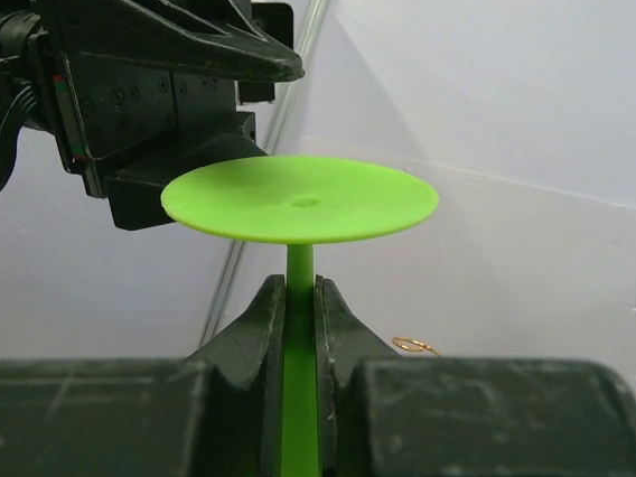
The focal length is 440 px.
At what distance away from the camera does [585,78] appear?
63.3cm

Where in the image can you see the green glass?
[302, 198]

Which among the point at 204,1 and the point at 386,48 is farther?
the point at 386,48

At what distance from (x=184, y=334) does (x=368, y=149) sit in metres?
0.586

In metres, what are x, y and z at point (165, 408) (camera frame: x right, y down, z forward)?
(-0.011, 0.013, 0.032)

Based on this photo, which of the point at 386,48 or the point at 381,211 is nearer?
the point at 381,211

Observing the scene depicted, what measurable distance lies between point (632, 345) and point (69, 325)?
2.946 feet

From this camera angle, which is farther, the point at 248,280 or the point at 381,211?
the point at 248,280

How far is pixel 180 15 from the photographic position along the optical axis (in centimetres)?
14.4

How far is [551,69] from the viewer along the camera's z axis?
0.665m

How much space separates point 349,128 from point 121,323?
2.016 feet

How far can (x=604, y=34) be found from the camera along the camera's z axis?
625mm

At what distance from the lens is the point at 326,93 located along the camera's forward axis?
95.6 centimetres

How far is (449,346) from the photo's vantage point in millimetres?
694

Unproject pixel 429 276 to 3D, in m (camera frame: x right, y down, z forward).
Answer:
(0.185, 0.062, 0.737)

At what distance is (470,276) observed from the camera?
0.693 meters

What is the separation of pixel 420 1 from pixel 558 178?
0.444 meters

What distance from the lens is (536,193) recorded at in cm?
65.2
